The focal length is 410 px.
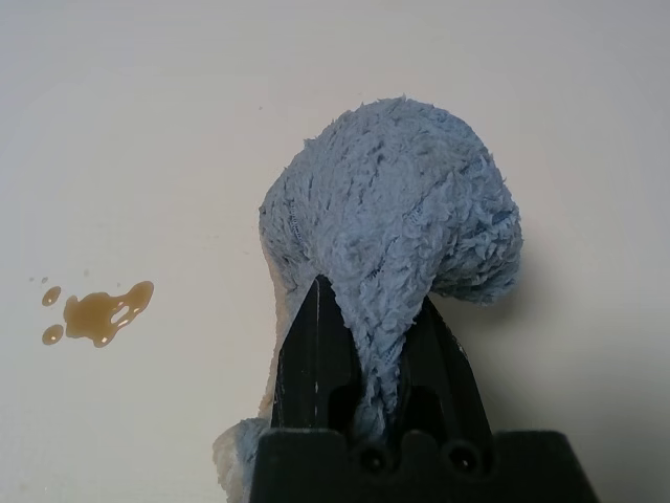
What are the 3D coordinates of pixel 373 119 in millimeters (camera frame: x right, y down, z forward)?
(11, -33, 103)

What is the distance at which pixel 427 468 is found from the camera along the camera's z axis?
0.192ft

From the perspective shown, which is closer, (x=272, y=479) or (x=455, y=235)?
(x=272, y=479)

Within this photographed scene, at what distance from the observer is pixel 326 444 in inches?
2.42

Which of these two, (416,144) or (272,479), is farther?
(416,144)

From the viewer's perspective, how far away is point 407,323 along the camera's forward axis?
0.277 ft

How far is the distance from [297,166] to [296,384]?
0.207 feet

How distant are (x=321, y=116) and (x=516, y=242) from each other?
154 mm

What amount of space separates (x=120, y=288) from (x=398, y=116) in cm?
15.7

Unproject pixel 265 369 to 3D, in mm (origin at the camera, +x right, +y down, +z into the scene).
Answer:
(-24, 44, 153)

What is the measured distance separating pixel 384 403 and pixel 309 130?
6.83 inches

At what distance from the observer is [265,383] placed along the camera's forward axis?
15.0 centimetres

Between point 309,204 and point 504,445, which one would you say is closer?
point 504,445

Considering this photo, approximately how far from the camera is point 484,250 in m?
0.10

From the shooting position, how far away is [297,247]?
0.12 metres

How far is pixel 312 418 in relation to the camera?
0.233 feet

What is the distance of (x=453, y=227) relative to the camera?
9.0 cm

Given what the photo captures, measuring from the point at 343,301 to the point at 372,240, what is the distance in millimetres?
14

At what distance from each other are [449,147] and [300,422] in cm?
6.7

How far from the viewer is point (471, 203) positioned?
3.62 inches

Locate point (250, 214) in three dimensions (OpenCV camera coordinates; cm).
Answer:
(-3.8, -1.8, 20.0)
